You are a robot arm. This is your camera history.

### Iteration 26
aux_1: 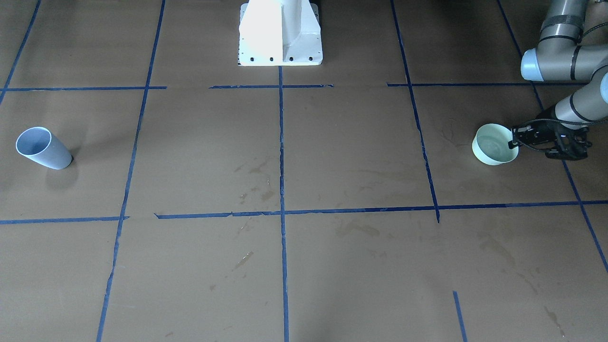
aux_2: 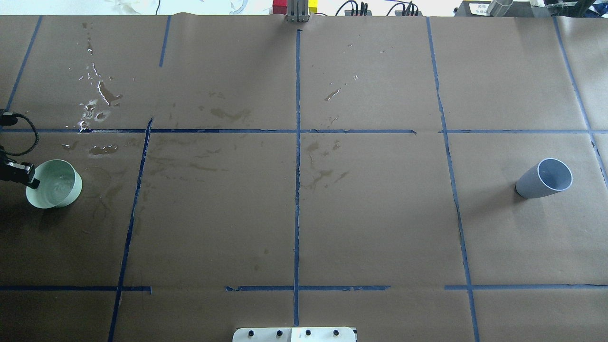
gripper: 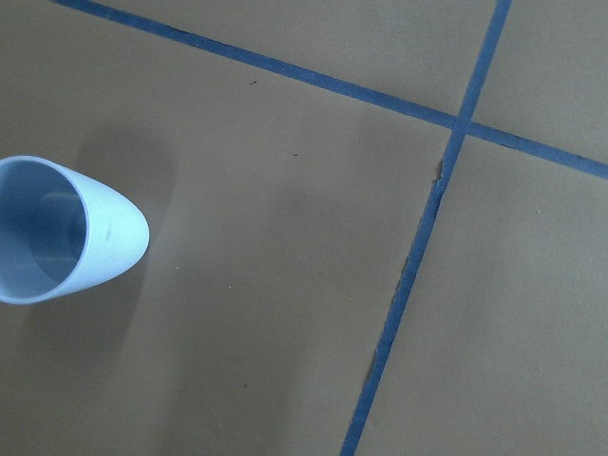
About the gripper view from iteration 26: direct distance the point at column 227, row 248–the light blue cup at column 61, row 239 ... 118 mm

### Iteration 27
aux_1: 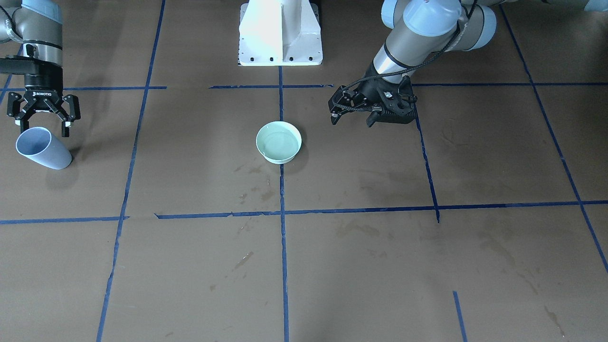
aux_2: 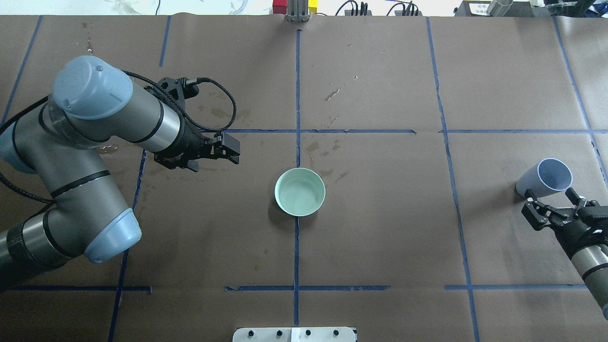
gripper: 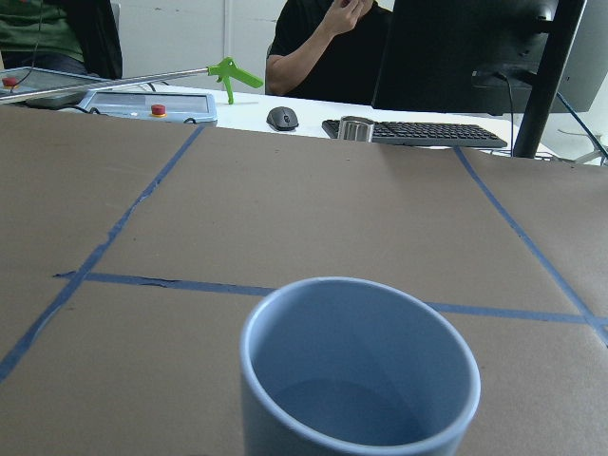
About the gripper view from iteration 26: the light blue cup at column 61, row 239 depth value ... 316 mm
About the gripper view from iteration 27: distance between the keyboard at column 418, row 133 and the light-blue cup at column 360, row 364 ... 946 mm
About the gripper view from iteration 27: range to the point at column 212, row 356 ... 275 mm
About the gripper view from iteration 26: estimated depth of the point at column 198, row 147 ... 335 mm
